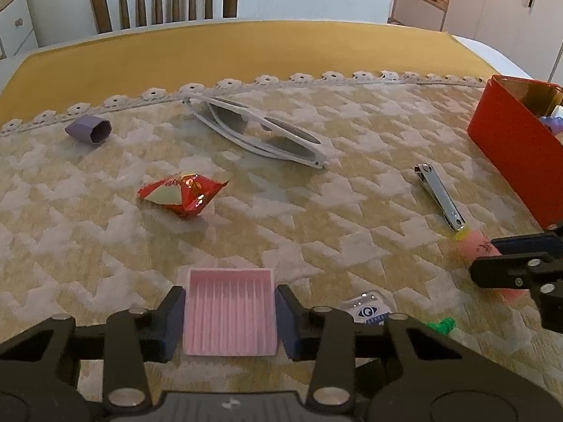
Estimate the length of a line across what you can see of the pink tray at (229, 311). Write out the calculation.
Actual size ≈ 4.0 cm
Edge pixels: (230, 268), (230, 356)
Size in pixels = 356 - 268 = 88 px
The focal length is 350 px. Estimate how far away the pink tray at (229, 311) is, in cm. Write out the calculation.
Distance = focal length × actual size / size in pixels = 350 × 4.0 / 88 = 15.9 cm
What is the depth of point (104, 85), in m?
0.31
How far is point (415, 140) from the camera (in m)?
0.25
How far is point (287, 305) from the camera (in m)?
0.12
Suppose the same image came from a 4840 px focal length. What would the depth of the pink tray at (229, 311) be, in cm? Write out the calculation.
Distance = focal length × actual size / size in pixels = 4840 × 4.0 / 88 = 220.0 cm
